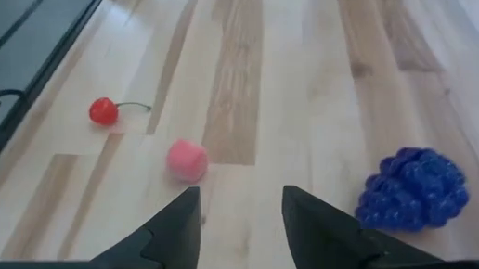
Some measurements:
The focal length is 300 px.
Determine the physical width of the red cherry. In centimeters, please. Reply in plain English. 2.5 centimeters or so.
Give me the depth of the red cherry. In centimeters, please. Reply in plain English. It's 27.0 centimeters away.
